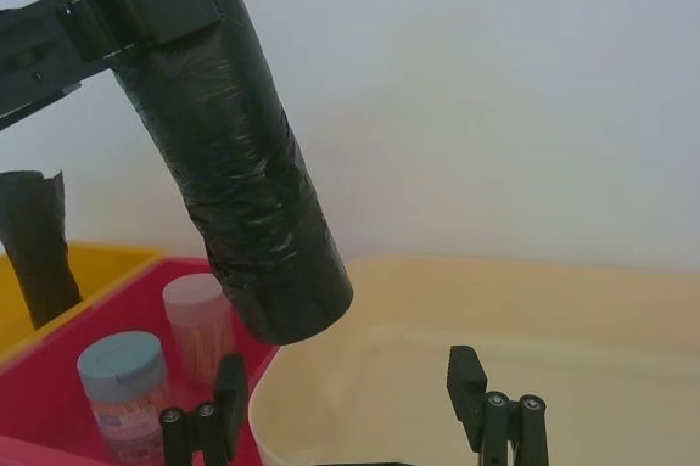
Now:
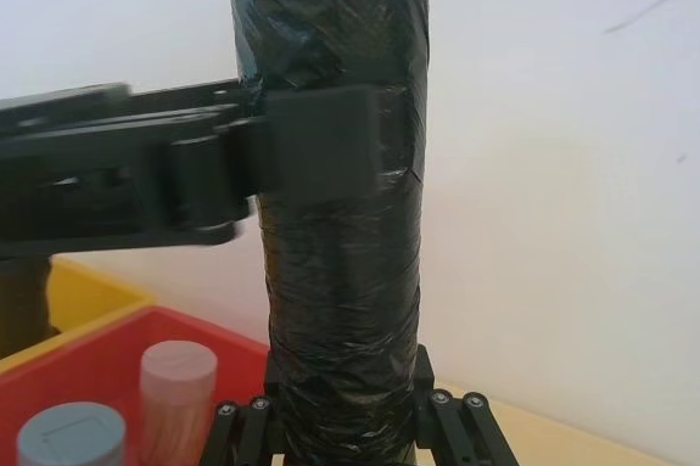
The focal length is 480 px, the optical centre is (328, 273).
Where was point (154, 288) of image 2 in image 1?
[161, 246]
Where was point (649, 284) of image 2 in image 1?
[588, 111]
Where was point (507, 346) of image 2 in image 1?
[479, 206]
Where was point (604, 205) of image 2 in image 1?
[530, 49]
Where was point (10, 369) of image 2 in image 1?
[56, 327]
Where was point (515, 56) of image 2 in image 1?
out of view
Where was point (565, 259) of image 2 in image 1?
[509, 111]
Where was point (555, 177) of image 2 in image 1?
[480, 35]
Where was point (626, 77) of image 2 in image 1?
out of view
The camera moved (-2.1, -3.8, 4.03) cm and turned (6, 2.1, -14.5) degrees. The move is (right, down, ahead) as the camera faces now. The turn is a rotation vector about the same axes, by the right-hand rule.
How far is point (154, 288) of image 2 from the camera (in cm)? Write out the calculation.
In image 1: (161, 246)
Lens distortion: small
With the camera's turn undone = (161, 246) rotated by (-6, -2.1, 14.5) degrees = (148, 252)
Disparity in y = 252 - 288 = -36 px
Pixels from centre = 252 - 273 = -21 px
Depth = (focal length * move down - pixels from centre * move ahead) / disparity = (480 * (-3.8) - (-21) * 4.03) / (-36) = (-1824 - (-84.63)) / (-36) = -1739.37 / (-36) = 48.3 cm
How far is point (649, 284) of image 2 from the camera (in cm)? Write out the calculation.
In image 1: (588, 111)
Lens distortion: small
With the camera's turn undone = (588, 111) rotated by (-6, -2.1, 14.5) degrees = (585, 232)
Disparity in x = 585 - 649 = -64 px
Pixels from centre = 585 - 328 = 257 px
Depth = (focal length * move right - pixels from centre * move ahead) / disparity = (480 * (-2.1) - 257 * 4.03) / (-64) = (-1008 - 1035.71) / (-64) = -2043.71 / (-64) = 31.9 cm
